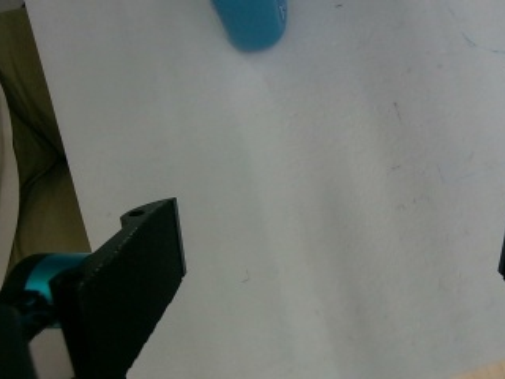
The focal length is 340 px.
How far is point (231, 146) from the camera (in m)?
0.244
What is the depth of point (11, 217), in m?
0.345
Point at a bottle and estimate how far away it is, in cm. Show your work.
Position in the image: (250, 24)
Edge pixels: (223, 26), (284, 26)
Span in the image = 284 - 223 = 61 px
Actual span: about 4.1 cm
Depth = focal length * actual span / span in the image = 340 * 4.1 / 61 = 22.9 cm
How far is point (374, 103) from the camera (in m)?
0.242
